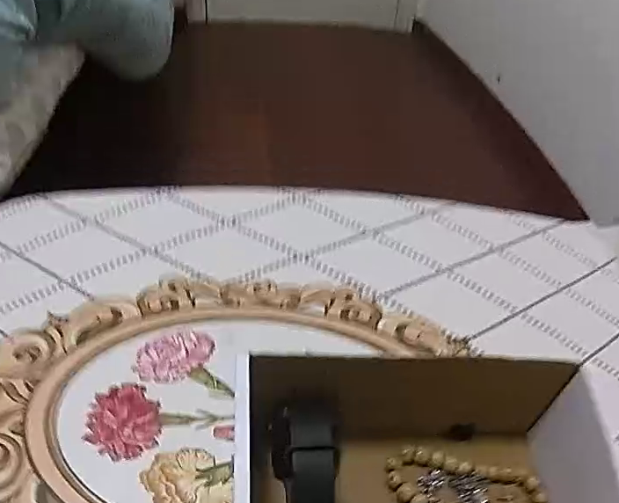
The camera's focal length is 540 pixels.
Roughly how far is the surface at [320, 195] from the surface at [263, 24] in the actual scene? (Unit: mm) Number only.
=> 1933
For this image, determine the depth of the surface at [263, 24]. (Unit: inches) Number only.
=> 84.0
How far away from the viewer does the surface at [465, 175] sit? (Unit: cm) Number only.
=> 139.2
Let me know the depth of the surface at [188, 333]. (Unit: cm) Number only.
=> 32.4
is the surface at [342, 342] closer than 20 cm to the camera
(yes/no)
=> No.
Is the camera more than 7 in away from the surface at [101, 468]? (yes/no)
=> Yes.
